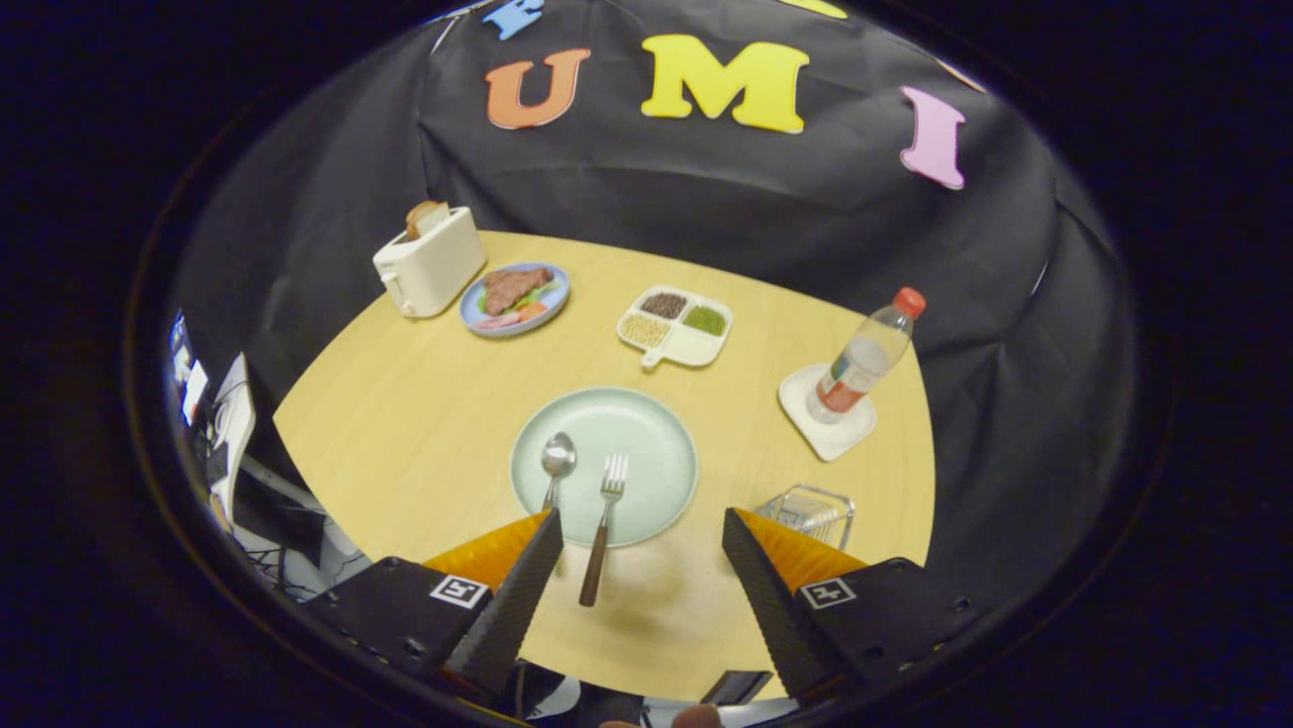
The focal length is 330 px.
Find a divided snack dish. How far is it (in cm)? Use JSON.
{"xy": [676, 325], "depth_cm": 49.5}
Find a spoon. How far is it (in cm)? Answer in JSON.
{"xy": [556, 459], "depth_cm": 33.0}
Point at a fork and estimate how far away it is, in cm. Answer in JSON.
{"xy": [604, 520], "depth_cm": 28.6}
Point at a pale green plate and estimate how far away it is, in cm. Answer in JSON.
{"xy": [648, 445], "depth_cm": 35.7}
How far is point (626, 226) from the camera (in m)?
0.723
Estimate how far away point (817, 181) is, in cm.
49.3
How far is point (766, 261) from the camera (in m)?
0.683
